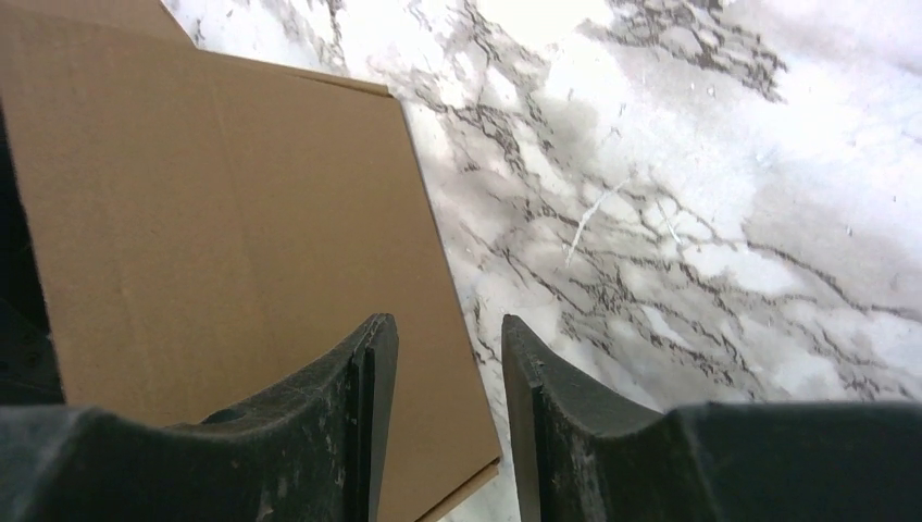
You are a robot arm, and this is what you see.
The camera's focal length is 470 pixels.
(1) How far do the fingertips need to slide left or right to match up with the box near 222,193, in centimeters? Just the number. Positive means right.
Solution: -6.9
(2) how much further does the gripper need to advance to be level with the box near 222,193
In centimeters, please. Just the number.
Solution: 2.7
